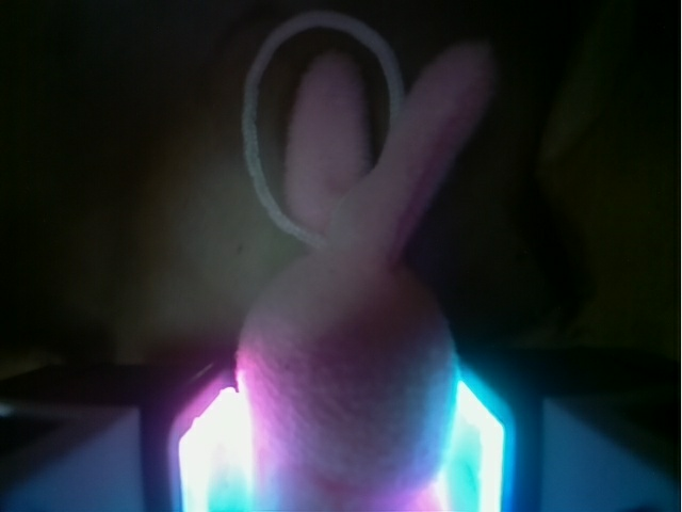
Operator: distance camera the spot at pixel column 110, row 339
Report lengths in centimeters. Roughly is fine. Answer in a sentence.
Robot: The estimated depth of the spot at pixel column 110, row 339 from the camera is 7 centimeters.
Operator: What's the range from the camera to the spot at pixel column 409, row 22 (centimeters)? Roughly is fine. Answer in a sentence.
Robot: From where the picture was taken, the spot at pixel column 409, row 22 is about 6 centimeters away.
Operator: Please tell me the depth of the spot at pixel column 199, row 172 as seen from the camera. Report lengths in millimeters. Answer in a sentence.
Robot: Seen from the camera, the spot at pixel column 199, row 172 lies at a depth of 73 millimeters.
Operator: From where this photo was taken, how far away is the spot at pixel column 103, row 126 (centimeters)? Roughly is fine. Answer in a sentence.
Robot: The camera sees the spot at pixel column 103, row 126 at a depth of 7 centimeters.
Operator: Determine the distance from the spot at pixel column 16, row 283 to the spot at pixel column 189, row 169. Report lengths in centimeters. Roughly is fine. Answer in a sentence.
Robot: The spot at pixel column 16, row 283 and the spot at pixel column 189, row 169 are 5 centimeters apart.
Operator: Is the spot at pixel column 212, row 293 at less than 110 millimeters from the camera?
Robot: Yes
